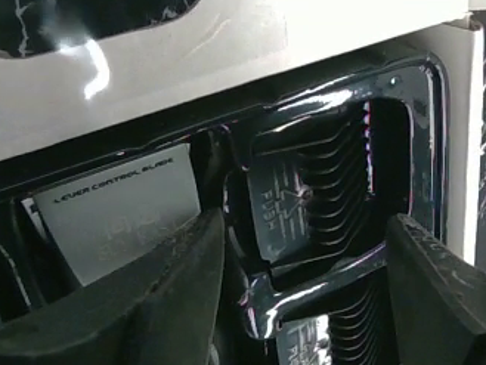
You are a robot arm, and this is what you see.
Which sideways direction should the gripper take to stay clear of the tray located at [424, 92]?
=> left
In the camera view, which way is the tray located at [424, 92] from the comb located at [312, 200]: left or right?
=> right
In image coordinates, must the comb located at [312, 200] move up or down to reach the tray located at [424, 92]?
=> up
